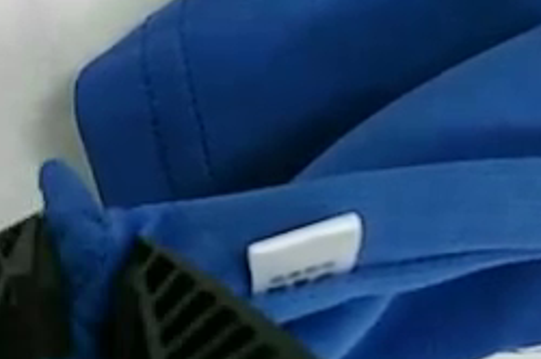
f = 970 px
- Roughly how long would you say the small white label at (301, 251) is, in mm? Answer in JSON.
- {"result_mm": 17}
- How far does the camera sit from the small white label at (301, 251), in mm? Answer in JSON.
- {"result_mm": 140}
